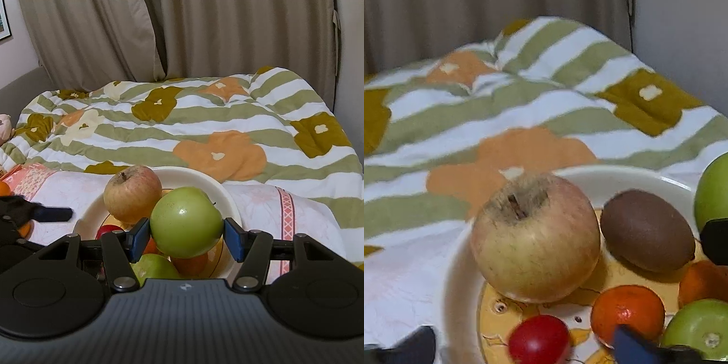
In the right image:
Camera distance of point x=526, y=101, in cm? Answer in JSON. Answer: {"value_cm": 72.9}
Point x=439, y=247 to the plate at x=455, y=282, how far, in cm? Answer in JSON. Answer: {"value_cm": 7.3}
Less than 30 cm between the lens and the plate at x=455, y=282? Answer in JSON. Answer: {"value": true}
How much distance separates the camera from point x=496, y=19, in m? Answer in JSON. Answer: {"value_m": 1.180}
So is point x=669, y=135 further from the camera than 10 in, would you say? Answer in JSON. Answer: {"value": true}
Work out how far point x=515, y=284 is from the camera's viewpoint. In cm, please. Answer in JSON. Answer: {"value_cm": 17.8}
